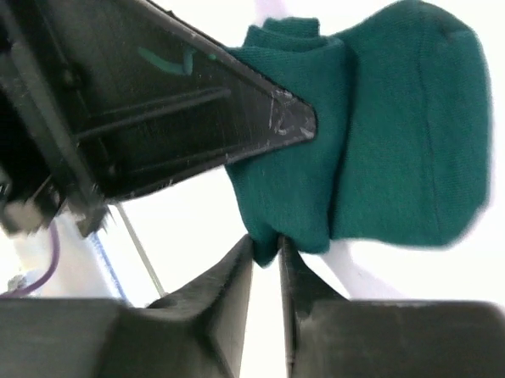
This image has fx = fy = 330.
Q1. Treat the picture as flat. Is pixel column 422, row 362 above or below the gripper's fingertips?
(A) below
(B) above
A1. A

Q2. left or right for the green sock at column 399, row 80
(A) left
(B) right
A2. B

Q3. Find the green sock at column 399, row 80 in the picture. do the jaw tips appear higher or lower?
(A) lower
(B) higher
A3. A

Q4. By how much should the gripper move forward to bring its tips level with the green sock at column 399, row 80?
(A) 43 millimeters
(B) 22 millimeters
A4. B

